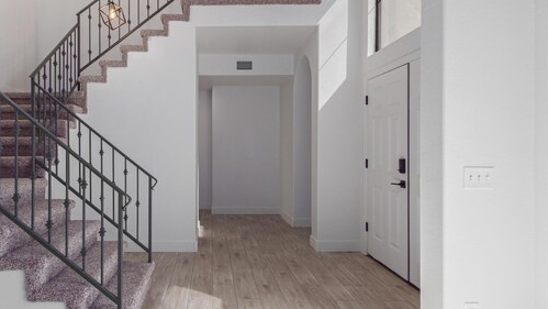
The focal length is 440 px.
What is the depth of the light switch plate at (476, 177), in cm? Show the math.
Opposite edges: (463, 178), (493, 178)
Real span ≈ 17.0 cm
Apparent span = 493 - 463 = 30 px
Depth = focal length × real span / apparent span = 440 × 17.0 / 30 = 249.3 cm
